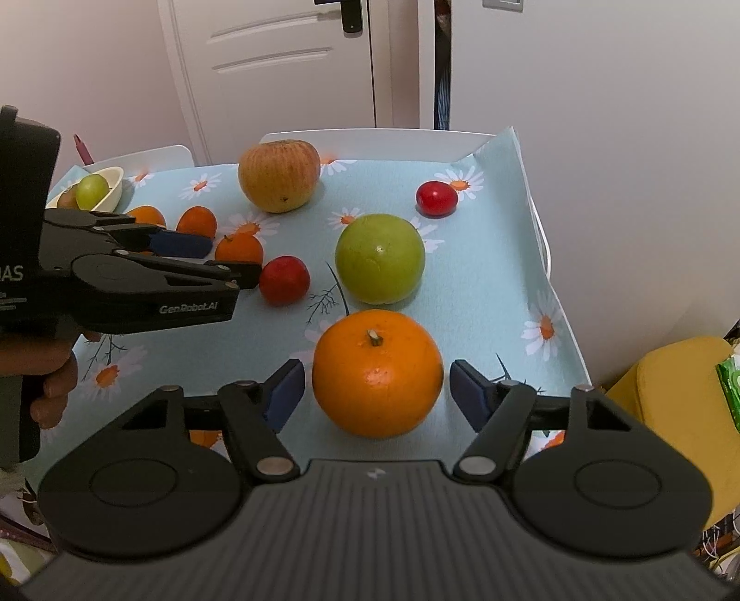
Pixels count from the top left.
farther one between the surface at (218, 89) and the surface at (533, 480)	surface at (218, 89)
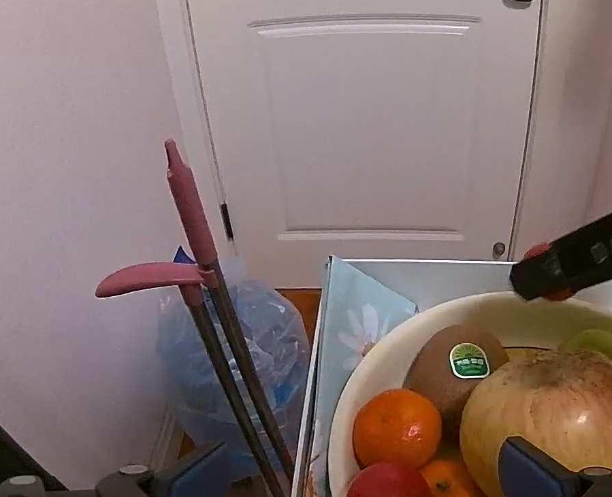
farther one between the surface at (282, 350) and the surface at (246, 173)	surface at (246, 173)
